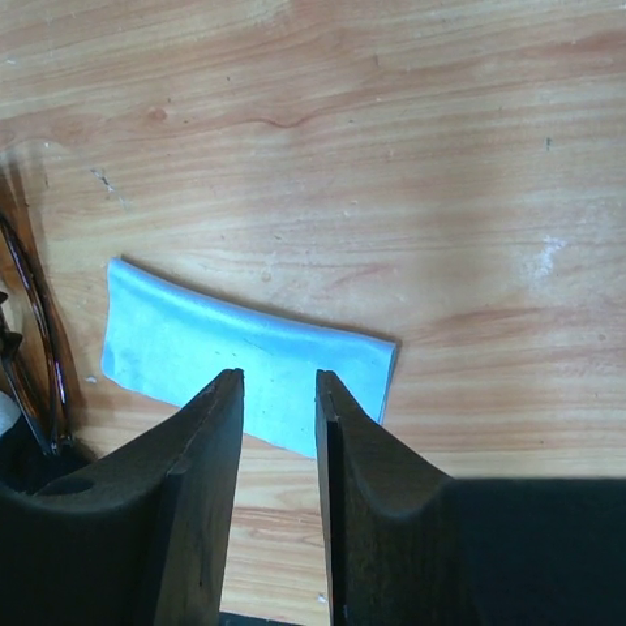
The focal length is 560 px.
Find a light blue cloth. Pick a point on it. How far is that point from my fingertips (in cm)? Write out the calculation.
Where the fingertips would meet: pixel (277, 383), depth ≈ 14.9 cm
Light blue cloth: pixel (184, 335), depth ≈ 26.6 cm
Forward = object depth - fingertip depth = 26.6 - 14.9 = 11.7 cm
Right of the fingertips ≈ -4.9 cm
Down from the fingertips ≈ -0.7 cm
Distance = √(forward² + right² + down²) = √(11.7² + (-4.9)² + (-0.7)²) = 12.7 cm
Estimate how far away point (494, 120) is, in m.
0.200
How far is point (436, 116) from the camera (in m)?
0.206
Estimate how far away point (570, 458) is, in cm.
22.2
